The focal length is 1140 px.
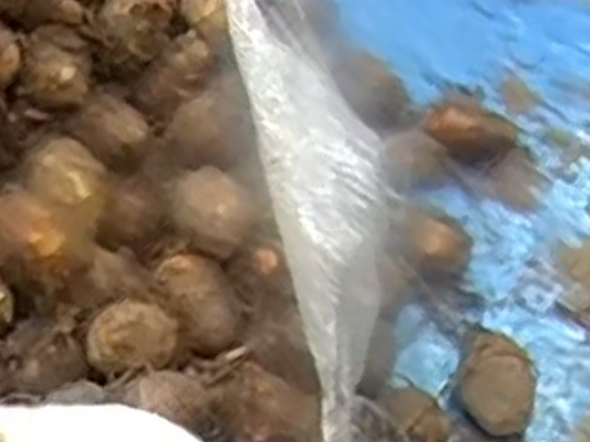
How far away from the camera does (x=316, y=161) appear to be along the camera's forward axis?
1.685 feet

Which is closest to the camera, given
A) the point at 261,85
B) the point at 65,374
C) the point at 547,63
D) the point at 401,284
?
the point at 65,374

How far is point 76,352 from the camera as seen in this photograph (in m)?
0.484

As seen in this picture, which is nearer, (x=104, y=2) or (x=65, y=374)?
(x=65, y=374)

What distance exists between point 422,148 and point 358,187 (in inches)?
7.53

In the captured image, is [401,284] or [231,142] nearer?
[231,142]

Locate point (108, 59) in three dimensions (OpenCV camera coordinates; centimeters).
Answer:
(-9.2, -8.0, 55.5)

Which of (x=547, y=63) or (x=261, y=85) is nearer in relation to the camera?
(x=261, y=85)

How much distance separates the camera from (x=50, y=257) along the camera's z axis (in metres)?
0.473

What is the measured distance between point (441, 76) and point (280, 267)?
0.959 ft

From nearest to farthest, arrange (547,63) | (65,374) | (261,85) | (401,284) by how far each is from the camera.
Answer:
1. (65,374)
2. (261,85)
3. (401,284)
4. (547,63)

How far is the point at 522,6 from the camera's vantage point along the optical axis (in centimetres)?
78.6

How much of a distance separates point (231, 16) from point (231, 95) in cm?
4.0

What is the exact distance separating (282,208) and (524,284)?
0.213 m

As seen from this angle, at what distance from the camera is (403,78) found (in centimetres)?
76.6

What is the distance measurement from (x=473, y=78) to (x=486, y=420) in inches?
10.10

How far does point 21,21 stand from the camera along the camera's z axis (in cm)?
51.9

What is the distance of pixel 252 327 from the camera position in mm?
516

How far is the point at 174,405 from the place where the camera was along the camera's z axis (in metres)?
0.475

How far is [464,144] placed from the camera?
69.6 centimetres

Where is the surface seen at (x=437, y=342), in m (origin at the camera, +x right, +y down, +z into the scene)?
(0.080, 0.069, 0.648)

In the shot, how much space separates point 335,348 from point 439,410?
0.387ft

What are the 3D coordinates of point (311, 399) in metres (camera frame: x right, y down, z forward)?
(0.007, 0.078, 0.504)
